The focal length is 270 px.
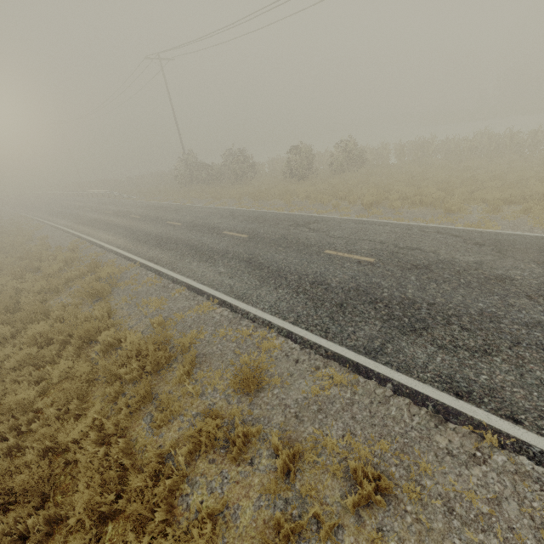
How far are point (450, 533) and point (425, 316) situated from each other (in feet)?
12.0

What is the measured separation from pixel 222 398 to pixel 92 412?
8.25 feet

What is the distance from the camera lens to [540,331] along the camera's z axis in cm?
497

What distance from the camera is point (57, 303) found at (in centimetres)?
1034

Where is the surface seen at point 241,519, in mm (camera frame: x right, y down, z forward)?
(-394, 3233, 3549)

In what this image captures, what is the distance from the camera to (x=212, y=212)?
17.4 metres

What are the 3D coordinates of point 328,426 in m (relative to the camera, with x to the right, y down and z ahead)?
(0.92, 2.50, 4.41)

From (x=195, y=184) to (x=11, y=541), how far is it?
95.1 ft

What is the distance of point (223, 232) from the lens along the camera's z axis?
13.3 meters

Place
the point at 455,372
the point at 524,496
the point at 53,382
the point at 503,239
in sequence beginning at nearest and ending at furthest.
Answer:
the point at 524,496, the point at 455,372, the point at 53,382, the point at 503,239

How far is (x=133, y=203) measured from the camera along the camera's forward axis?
26266mm

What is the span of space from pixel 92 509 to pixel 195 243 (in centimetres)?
1004

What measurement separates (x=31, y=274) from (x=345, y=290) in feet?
46.9

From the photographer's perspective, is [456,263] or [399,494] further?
[456,263]

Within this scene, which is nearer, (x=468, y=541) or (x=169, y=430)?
(x=468, y=541)

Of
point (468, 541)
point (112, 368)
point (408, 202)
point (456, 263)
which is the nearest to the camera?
point (468, 541)

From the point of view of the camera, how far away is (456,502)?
10.9ft

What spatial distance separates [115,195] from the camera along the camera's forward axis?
33312mm

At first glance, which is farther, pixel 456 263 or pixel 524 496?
pixel 456 263

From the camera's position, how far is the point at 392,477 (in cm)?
366

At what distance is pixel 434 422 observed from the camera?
164 inches

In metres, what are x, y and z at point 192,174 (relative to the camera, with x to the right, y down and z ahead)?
(-8.84, -10.82, 30.25)
